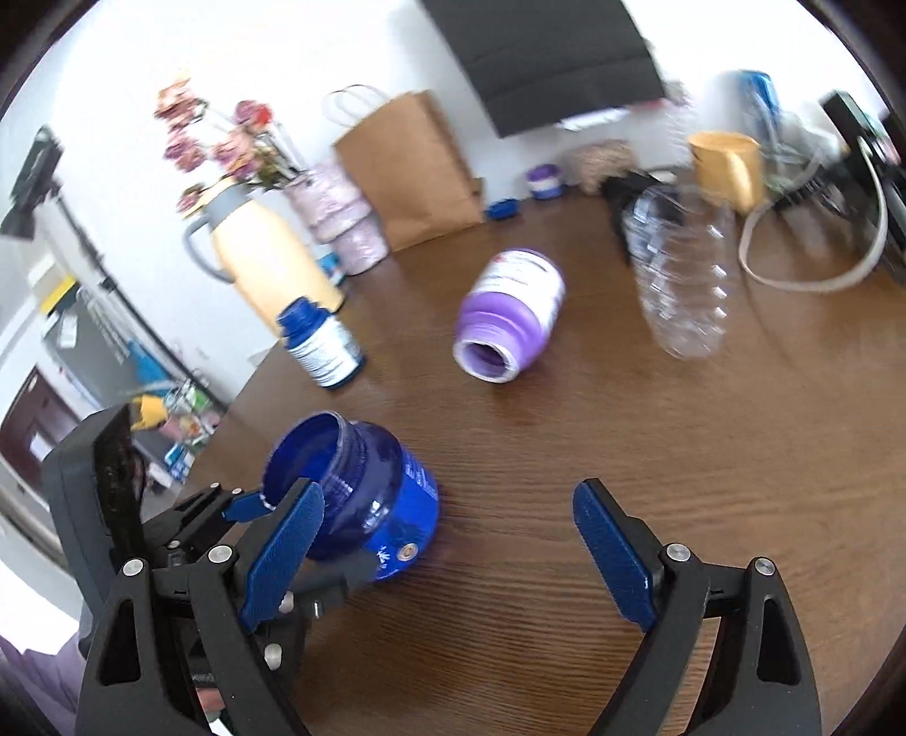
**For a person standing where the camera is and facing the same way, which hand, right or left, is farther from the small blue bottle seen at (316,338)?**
Right

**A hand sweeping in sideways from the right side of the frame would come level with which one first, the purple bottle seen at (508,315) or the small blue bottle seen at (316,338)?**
The purple bottle

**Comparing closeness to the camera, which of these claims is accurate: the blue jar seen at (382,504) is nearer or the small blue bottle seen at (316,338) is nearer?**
The blue jar is nearer

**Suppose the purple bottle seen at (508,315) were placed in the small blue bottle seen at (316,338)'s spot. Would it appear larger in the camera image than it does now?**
No

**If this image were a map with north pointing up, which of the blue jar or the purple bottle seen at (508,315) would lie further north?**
The purple bottle

